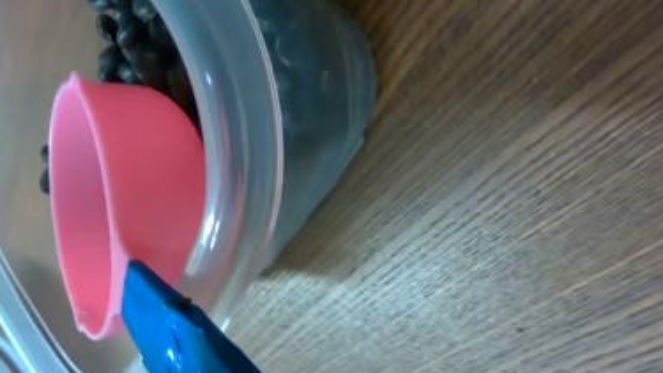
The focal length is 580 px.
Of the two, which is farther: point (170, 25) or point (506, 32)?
point (506, 32)

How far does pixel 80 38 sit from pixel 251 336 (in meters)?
0.128

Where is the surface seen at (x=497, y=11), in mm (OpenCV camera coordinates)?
(37, -39, 139)

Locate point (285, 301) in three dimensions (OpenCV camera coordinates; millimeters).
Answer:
(-17, 42, 208)

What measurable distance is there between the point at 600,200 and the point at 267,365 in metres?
0.139

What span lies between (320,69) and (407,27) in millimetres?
35

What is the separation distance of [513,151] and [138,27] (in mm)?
107

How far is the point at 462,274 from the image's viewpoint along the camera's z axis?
0.163 m

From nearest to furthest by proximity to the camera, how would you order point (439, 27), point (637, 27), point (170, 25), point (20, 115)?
point (170, 25), point (637, 27), point (439, 27), point (20, 115)

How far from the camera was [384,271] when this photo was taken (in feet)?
0.584

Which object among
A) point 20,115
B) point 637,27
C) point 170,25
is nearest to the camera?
point 170,25

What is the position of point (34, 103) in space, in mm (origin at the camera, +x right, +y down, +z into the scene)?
(-103, -29, 188)

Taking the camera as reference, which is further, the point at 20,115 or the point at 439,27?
the point at 20,115

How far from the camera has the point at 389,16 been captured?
154 mm

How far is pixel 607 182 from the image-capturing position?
135mm

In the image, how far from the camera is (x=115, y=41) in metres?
0.176

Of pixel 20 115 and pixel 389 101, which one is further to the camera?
pixel 20 115

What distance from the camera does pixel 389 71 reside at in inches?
6.25

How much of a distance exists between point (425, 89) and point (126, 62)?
93 mm

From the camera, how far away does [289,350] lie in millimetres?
214

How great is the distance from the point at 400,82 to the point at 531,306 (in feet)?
0.220

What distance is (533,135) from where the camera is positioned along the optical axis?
14.2 cm

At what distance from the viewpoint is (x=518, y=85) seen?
141 mm
